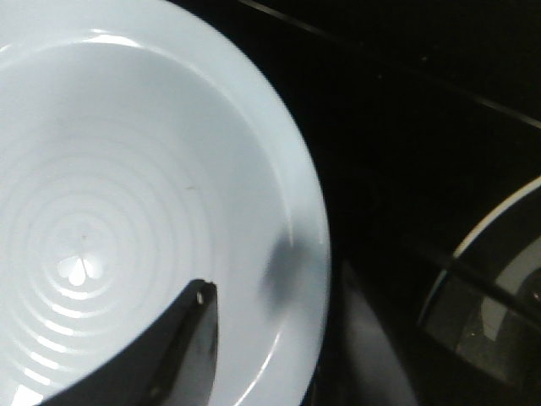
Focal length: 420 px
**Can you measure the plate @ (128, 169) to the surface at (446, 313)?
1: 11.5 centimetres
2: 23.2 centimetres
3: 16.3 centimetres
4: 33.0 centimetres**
1

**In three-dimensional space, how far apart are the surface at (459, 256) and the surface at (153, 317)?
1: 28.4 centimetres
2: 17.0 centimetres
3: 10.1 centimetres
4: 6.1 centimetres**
3

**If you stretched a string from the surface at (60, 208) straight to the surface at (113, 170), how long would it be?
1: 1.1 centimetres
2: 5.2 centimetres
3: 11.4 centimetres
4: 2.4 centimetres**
4

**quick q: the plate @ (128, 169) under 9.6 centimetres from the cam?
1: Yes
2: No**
2

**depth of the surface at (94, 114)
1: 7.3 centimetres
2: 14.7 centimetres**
2

